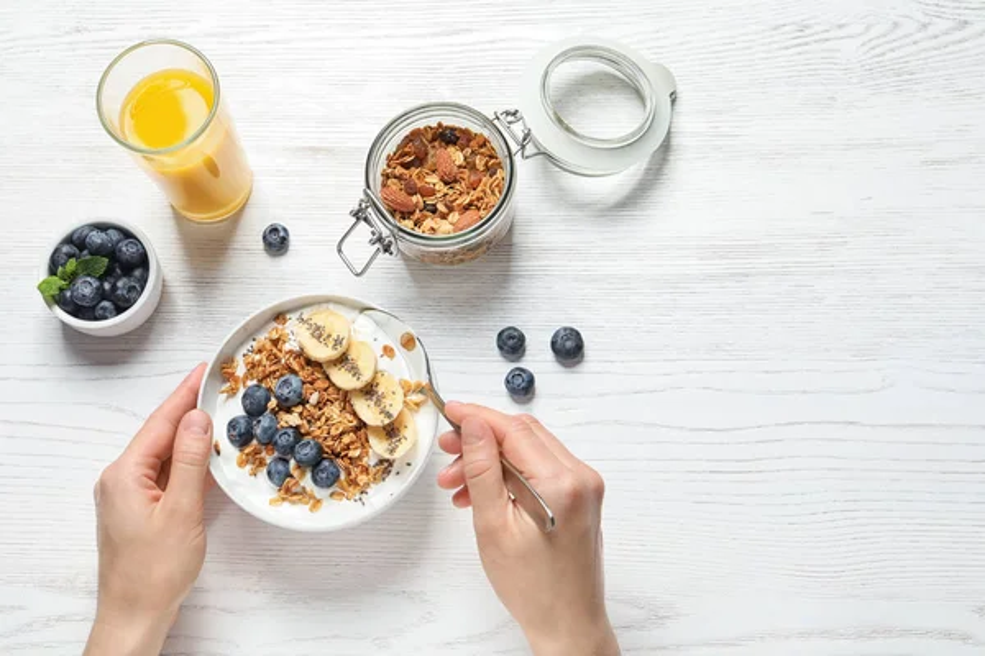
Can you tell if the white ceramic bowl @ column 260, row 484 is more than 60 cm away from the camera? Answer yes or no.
Yes

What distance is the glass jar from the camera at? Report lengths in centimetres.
The glass jar is at a depth of 90.7 cm.

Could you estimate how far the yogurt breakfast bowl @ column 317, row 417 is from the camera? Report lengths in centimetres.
From the lens, the yogurt breakfast bowl @ column 317, row 417 is about 84.6 cm away.

